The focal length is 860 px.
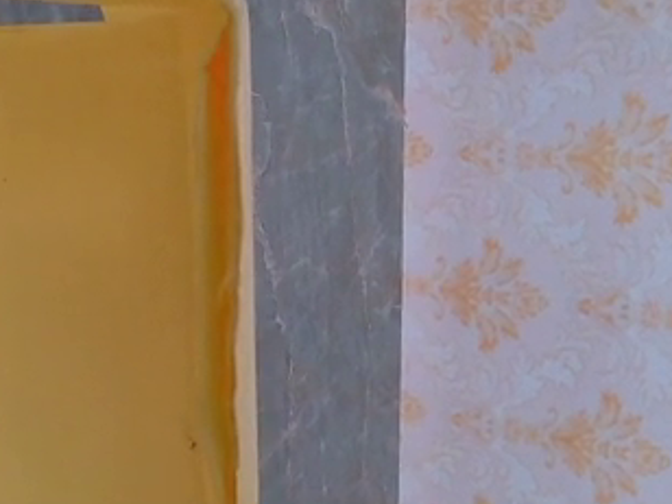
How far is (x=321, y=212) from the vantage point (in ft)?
1.165

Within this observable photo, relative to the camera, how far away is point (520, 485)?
460mm

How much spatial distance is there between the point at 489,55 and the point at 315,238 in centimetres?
13.8

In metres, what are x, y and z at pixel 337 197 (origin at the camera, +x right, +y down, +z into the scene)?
(0.000, -0.023, 0.365)

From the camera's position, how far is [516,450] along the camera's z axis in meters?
0.457

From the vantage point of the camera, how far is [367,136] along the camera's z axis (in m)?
0.384

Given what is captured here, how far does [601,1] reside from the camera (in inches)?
15.35

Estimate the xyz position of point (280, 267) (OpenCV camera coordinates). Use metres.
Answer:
(-0.022, 0.006, 0.331)

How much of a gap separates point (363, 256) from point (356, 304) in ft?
0.073

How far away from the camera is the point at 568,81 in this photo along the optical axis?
1.325ft

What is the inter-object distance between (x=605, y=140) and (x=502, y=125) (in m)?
0.048

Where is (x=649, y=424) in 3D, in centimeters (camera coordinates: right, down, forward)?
(14.9, 8.3, 42.2)

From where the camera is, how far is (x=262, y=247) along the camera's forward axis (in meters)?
0.318

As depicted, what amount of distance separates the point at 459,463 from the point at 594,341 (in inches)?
4.09

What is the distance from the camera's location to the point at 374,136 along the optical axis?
0.389 metres

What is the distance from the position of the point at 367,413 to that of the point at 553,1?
0.693ft

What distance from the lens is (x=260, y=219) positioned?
0.314 metres
